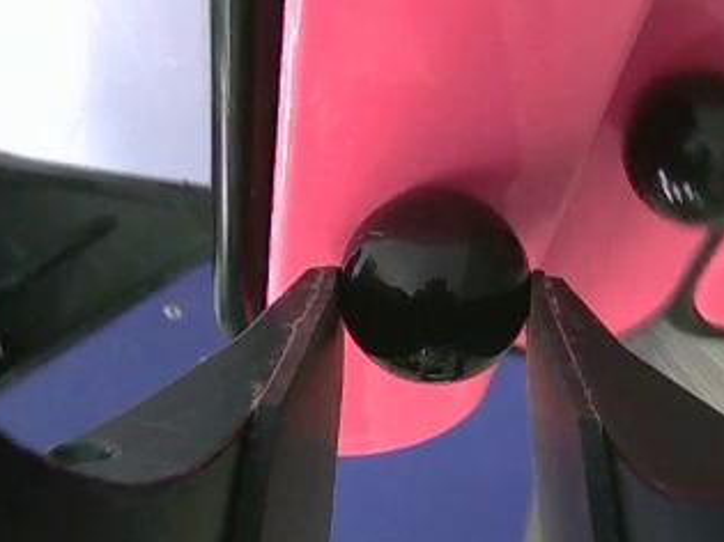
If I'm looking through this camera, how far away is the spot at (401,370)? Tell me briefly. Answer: From the lens, the spot at (401,370) is about 14.2 cm away.
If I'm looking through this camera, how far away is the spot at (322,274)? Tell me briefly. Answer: From the lens, the spot at (322,274) is about 14.1 cm away.
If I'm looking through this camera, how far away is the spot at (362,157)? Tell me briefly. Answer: From the lens, the spot at (362,157) is about 13.8 cm away.
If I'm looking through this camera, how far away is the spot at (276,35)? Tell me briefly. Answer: From the lens, the spot at (276,35) is about 15.0 cm away.
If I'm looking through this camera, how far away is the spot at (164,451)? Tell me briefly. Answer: From the lens, the spot at (164,451) is about 7.7 cm away.
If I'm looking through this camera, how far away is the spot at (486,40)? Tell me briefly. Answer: From the lens, the spot at (486,40) is about 12.1 cm away.
